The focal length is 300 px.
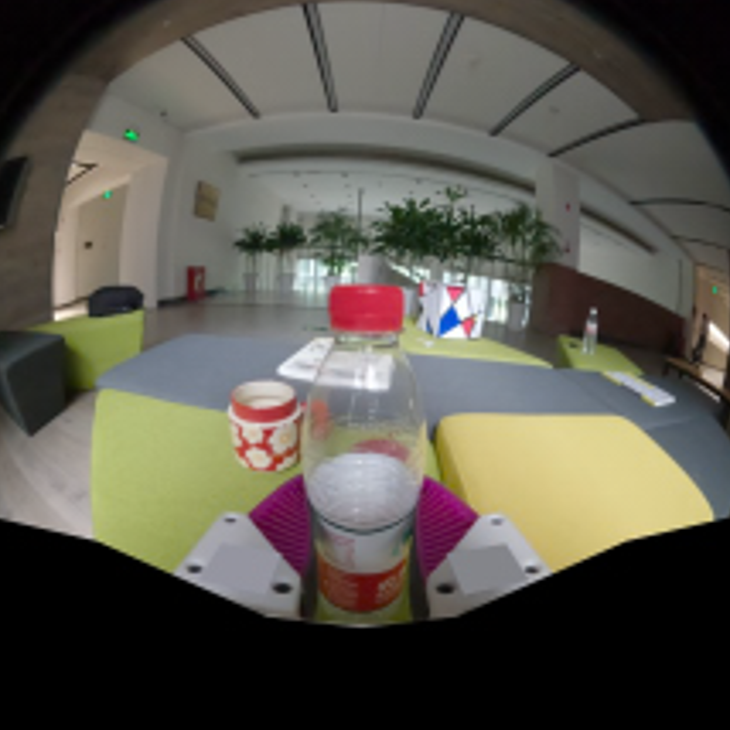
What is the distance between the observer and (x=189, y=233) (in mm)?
4118

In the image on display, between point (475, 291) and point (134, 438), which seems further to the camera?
point (475, 291)

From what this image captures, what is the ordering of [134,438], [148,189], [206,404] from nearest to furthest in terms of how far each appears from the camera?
1. [134,438]
2. [206,404]
3. [148,189]

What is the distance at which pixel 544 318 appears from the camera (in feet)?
13.773

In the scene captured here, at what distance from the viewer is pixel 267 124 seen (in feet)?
10.964

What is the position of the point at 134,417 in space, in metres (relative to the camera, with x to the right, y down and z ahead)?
(-0.391, 0.093, 0.387)

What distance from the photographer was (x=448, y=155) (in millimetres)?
4332

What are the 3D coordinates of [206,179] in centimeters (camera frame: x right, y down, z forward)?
(-289.7, -337.6, 406.0)

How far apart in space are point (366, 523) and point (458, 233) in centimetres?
426.3

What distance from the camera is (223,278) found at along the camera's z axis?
563.3 centimetres

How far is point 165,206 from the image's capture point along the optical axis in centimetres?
336.2

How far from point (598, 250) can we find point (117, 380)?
9.875 meters

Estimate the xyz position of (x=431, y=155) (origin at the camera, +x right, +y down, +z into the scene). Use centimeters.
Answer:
(128.5, -399.0, 455.2)

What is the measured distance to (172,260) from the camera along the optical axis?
3891mm

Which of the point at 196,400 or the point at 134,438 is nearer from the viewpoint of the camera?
the point at 134,438

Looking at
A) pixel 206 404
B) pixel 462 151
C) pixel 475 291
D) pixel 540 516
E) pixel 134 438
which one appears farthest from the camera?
pixel 462 151

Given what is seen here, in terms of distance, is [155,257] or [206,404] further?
[155,257]

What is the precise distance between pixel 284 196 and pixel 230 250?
2773 millimetres

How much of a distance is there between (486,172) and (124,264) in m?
6.912

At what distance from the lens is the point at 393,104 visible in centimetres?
283.8

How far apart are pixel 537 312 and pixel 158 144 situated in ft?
21.877

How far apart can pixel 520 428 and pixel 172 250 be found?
5145mm

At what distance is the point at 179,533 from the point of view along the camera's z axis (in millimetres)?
211
